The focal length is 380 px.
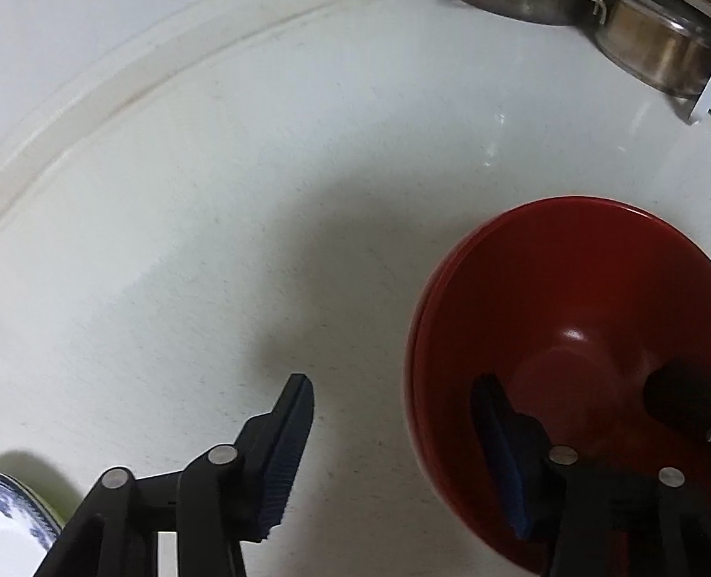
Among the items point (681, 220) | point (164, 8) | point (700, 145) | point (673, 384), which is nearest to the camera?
point (673, 384)

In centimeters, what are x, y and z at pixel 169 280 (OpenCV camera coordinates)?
(-11.2, -0.5, 21.1)

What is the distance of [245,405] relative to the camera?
17.4 centimetres

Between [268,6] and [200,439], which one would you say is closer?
[200,439]

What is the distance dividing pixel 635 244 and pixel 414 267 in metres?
0.110

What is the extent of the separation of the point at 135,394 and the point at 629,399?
0.802 ft

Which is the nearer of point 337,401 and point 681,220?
point 337,401

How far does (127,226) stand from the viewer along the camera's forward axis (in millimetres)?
236

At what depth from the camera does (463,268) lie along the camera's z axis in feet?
0.361

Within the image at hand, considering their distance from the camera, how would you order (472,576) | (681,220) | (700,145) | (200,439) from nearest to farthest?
(472,576) → (200,439) → (681,220) → (700,145)

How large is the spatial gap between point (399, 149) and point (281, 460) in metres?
0.207

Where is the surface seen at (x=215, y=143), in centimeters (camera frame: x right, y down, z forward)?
(-10.8, -10.8, 26.1)

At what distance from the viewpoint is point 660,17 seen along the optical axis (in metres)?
0.192

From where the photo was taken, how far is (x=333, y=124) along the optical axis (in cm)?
25.4

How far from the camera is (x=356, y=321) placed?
0.187 metres

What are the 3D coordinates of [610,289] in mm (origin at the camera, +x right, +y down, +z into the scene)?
(105, 1, 133)

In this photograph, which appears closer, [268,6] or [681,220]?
[681,220]

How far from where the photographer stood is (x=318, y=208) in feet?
0.723

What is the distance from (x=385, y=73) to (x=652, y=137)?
233mm

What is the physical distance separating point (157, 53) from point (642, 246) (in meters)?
0.424

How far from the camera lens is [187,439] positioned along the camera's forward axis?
0.552 ft

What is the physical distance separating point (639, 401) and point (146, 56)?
1.534 ft

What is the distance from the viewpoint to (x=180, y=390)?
0.590 feet
